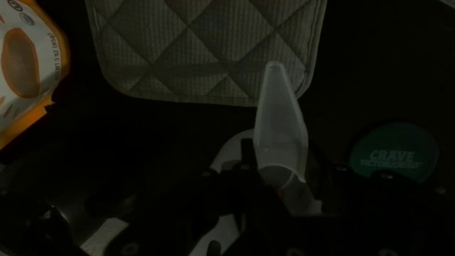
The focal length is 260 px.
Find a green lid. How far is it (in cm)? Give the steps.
Position in the image: (395, 153)
Edge pixels: (352, 146), (438, 155)
Apparent size = sqrt((438 - 352)^2 + (155 - 146)^2) = 86 px
Actual size ≈ 8.6 cm
Depth = focal length * actual size / apparent size = 260 * 8.6 / 86 = 26.0 cm
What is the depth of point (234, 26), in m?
0.23
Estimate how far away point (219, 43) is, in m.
0.23
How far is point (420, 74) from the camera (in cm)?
23.8
